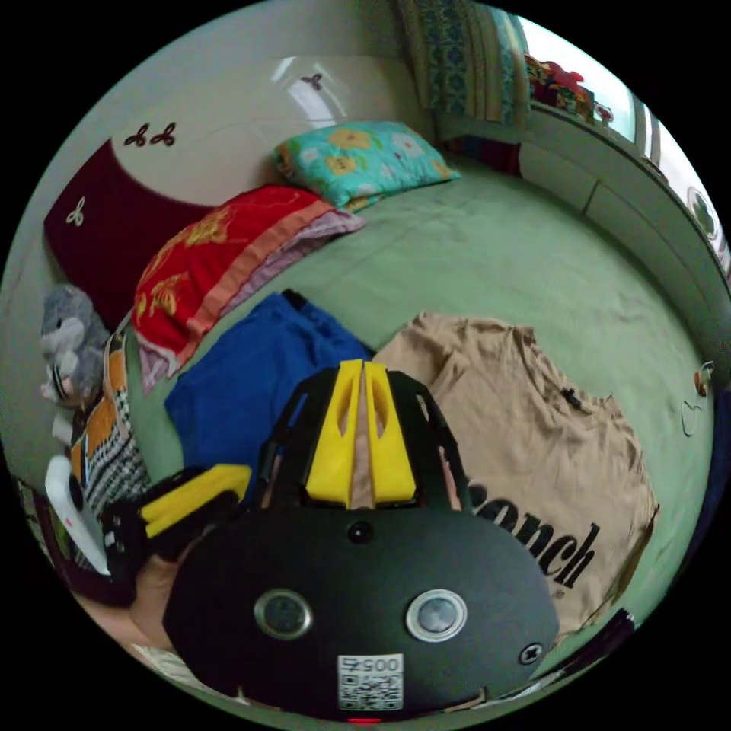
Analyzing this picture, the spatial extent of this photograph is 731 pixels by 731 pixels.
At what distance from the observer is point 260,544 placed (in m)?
0.039

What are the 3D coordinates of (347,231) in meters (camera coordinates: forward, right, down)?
(0.470, -0.051, -0.347)

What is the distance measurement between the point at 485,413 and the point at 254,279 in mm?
504

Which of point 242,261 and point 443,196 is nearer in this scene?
point 242,261

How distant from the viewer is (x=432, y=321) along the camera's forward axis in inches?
12.50

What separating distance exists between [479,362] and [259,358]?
1.056 ft

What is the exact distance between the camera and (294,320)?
1.078ft

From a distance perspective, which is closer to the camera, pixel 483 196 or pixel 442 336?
pixel 442 336

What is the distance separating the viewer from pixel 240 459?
0.784ft

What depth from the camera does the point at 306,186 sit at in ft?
1.445

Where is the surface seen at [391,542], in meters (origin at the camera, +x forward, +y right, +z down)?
(0.042, 0.006, 0.043)

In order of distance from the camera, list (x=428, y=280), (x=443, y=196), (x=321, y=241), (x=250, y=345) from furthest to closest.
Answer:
(x=443, y=196) > (x=321, y=241) > (x=428, y=280) > (x=250, y=345)

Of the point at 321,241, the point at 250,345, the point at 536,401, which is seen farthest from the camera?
the point at 321,241

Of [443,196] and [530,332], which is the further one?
[443,196]

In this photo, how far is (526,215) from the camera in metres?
0.471

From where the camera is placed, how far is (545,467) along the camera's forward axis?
19.3cm

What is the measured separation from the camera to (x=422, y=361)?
283 millimetres

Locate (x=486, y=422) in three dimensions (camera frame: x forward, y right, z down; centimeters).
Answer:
(23.8, 14.9, 6.6)

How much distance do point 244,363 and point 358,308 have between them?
8.16 inches

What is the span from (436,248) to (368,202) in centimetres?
28.5

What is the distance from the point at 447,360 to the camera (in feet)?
0.908

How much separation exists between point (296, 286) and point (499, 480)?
1.556 feet

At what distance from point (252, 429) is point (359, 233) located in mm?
485
